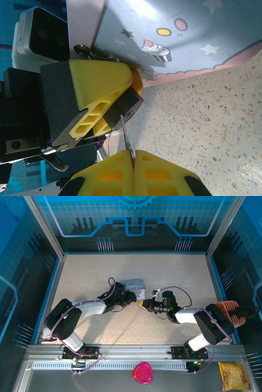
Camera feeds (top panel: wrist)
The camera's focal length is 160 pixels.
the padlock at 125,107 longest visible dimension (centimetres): 3.1
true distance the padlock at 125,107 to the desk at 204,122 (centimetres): 9.1
